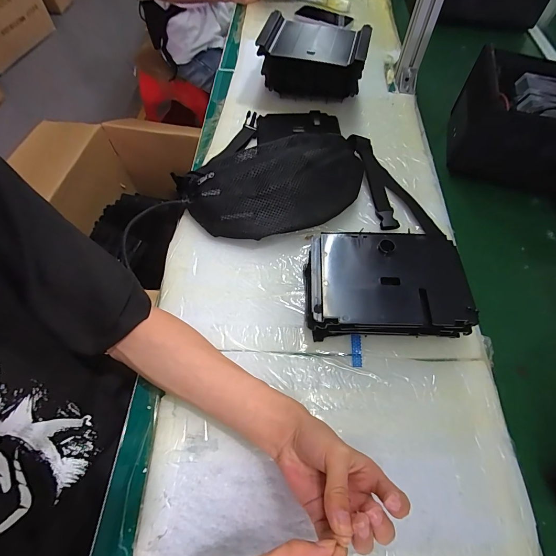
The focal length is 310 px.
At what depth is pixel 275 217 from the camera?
0.45 m

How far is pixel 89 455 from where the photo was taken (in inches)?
13.34

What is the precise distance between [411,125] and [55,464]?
752 millimetres

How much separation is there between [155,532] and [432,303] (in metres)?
0.36

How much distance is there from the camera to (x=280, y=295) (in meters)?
0.42

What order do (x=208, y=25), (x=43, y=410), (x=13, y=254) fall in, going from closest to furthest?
(x=13, y=254), (x=43, y=410), (x=208, y=25)

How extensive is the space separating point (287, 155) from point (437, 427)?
408mm

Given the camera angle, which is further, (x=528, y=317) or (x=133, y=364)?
(x=528, y=317)

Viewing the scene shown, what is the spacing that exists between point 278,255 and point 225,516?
12.35 inches

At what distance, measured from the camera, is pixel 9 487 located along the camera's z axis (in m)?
0.26

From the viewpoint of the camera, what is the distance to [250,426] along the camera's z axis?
0.30 m

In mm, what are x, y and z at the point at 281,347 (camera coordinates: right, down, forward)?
(7, 88, 388)

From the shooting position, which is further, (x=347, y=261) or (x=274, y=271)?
(x=274, y=271)

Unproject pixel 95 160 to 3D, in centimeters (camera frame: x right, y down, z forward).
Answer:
(-65.8, -42.4, 122.8)

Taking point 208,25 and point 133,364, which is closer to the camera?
point 133,364

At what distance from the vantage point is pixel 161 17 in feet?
3.52

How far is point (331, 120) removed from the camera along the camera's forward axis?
24.23 inches

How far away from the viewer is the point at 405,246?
0.38 meters

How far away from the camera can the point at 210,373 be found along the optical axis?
32.9 cm

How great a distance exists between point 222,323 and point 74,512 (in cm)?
23.8

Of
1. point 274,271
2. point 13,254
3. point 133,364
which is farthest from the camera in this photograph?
point 274,271

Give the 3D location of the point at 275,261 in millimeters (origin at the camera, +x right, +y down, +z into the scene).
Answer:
(0, -22, 452)

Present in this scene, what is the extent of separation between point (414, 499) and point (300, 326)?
0.22 m
